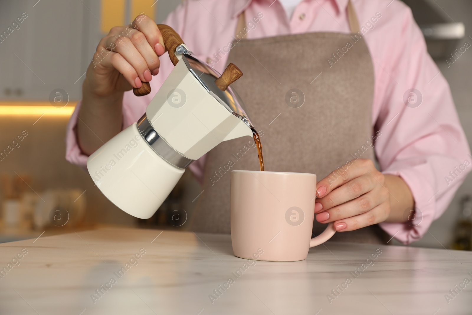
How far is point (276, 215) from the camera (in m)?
0.50
